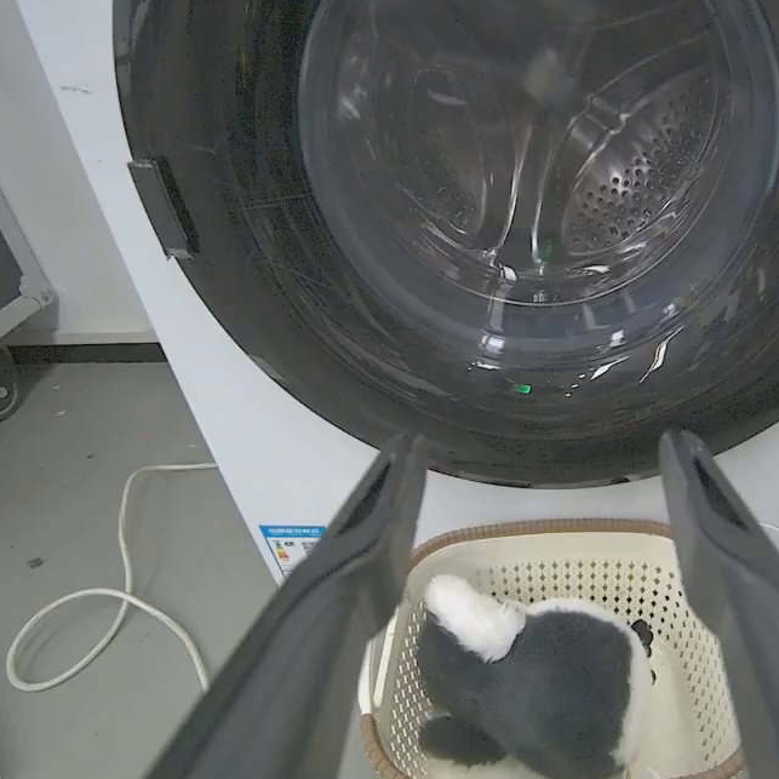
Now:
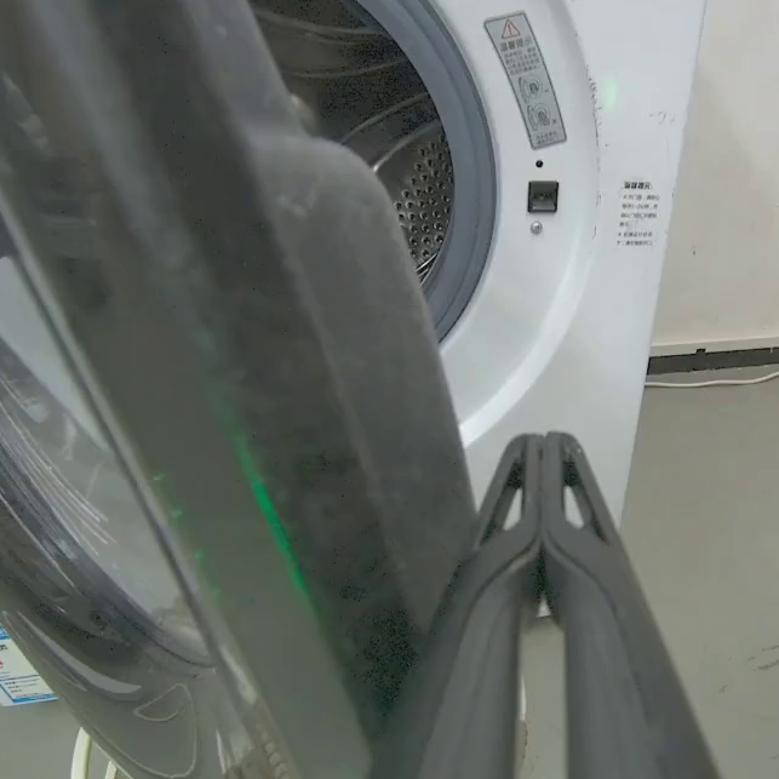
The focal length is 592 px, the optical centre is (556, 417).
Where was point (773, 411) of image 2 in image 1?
out of view
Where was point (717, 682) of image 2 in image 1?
out of view
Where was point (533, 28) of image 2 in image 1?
out of view
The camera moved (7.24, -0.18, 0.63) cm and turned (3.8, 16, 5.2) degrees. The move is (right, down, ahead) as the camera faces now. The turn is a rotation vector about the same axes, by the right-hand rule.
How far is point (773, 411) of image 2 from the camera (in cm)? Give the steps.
Match in image 1: out of view, so can't triangulate
Depth ~ 110.9 cm
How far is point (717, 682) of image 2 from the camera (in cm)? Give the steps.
Match in image 1: out of view, so can't triangulate
Depth ~ 64.3 cm
